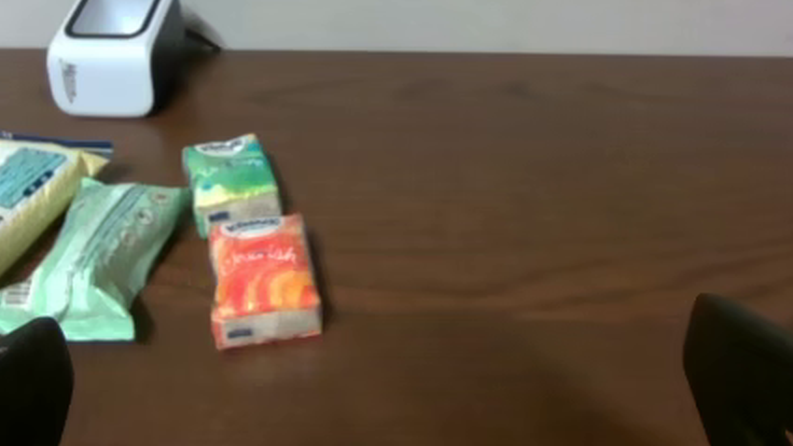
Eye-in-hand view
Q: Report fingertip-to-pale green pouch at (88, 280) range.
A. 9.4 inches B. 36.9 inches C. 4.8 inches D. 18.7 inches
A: A
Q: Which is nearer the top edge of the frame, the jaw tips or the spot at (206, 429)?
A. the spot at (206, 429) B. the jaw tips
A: B
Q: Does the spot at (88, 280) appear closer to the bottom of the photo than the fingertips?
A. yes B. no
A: B
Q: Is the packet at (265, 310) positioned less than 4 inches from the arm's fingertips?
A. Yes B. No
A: B
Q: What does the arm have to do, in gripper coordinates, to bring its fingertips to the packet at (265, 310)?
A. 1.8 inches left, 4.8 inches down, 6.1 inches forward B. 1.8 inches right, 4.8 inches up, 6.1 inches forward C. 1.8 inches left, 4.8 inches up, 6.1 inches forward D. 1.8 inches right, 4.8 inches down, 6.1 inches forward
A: A
